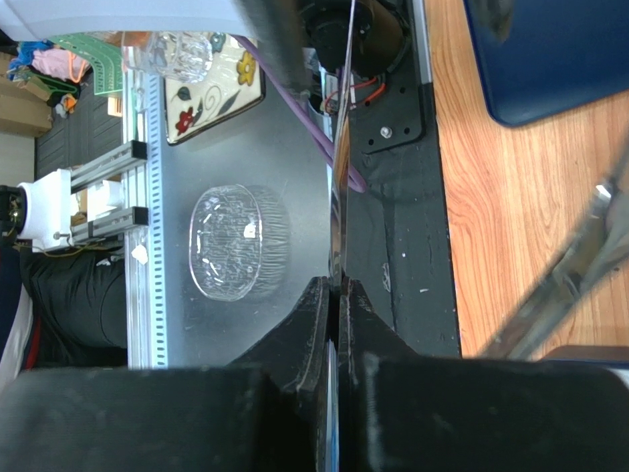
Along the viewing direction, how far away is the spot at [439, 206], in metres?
Close to 0.383 metres.
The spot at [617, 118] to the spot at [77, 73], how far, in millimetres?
It comes to 3492 millimetres.
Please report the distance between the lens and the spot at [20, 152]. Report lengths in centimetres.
It's about 344.5 centimetres away.
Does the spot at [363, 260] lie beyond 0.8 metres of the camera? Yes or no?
No
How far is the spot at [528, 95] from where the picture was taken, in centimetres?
It's roughly 33.6 centimetres from the lens.
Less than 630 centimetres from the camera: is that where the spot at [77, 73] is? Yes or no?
Yes
